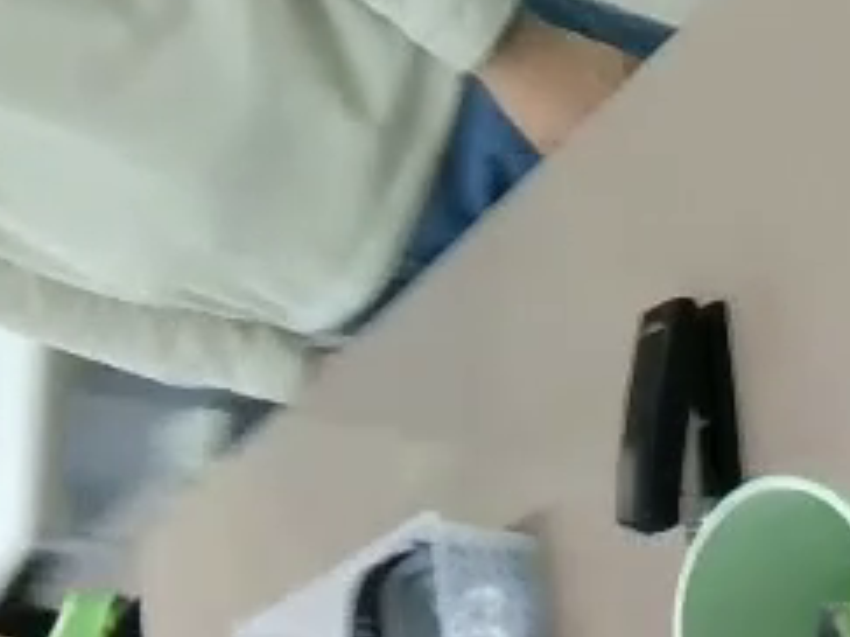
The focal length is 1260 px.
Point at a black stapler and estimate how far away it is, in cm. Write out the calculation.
Pixel: (683, 404)
Endpoints: (678, 299), (678, 523)
Apparent size = 523 - 299 = 224 px
Actual size: about 10.6 cm
Depth = focal length * actual size / apparent size = 1260 * 10.6 / 224 = 59.6 cm
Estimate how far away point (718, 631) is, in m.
0.376
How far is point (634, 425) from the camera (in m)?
0.577
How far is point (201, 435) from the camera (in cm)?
250.8
